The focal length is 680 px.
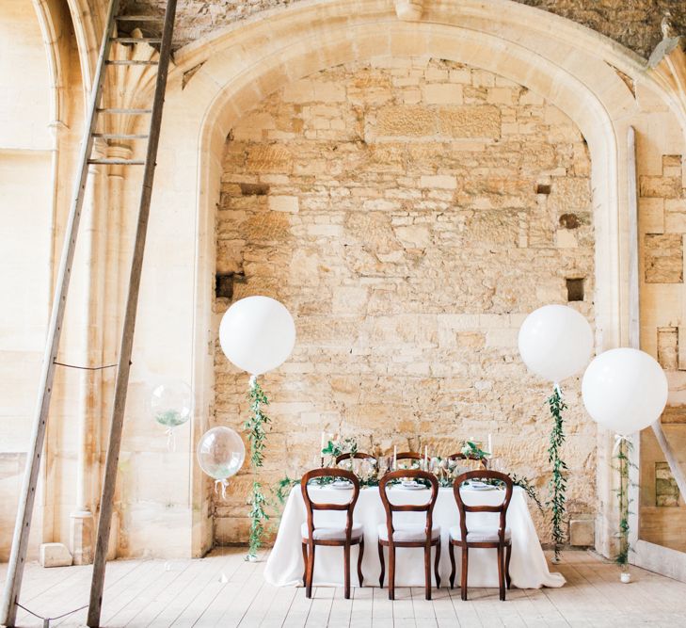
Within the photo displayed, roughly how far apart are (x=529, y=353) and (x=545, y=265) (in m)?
1.33

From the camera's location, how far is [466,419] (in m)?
6.00

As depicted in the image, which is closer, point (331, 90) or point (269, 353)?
point (269, 353)

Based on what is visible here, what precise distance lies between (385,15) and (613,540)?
189 inches

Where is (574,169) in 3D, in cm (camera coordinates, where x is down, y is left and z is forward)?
(-132, -210, 618)

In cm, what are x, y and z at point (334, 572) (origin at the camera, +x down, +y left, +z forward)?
(179, 6, 471)

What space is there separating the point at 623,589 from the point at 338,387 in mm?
2690

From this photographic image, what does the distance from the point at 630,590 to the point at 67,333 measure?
4.56 m

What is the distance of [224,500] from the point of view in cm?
594

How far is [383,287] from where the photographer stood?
6.12m

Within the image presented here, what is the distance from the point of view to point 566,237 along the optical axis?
240 inches

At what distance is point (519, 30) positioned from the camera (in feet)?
19.3

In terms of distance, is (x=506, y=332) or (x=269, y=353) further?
(x=506, y=332)

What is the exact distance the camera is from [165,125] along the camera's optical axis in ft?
18.8

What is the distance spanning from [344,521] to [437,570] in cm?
71

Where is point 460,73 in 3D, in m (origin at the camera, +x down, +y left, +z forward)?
(-2.22, -1.09, 6.31)

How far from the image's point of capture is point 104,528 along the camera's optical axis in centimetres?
371

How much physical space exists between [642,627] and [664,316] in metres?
2.66

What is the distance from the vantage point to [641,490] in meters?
5.48

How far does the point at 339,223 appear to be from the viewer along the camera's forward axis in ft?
20.2
